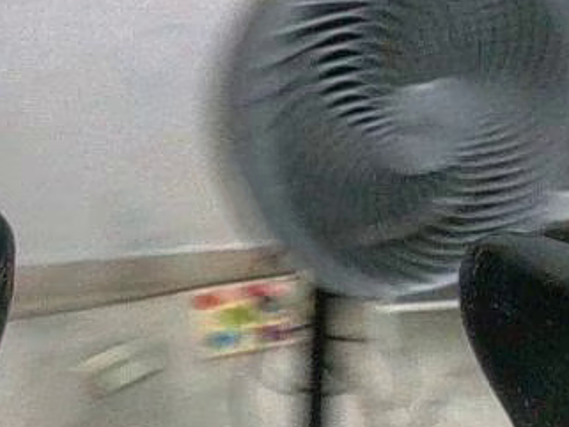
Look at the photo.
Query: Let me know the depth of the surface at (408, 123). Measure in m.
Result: about 0.489 m
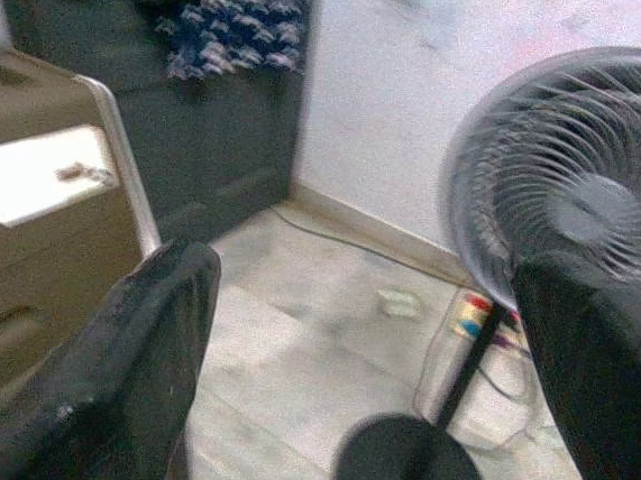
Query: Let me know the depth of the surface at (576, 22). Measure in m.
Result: about 1.017 m
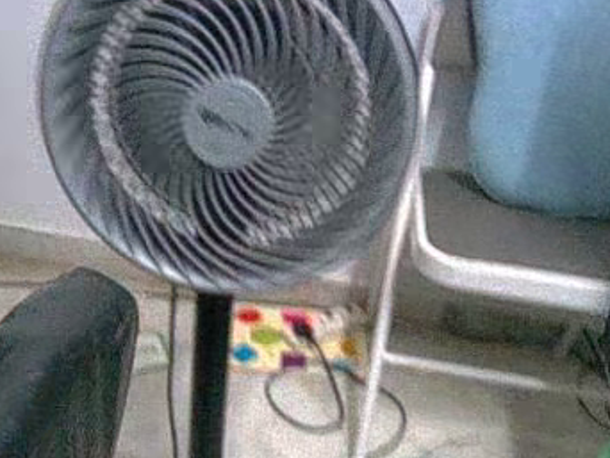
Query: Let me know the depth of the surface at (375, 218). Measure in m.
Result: about 0.520 m
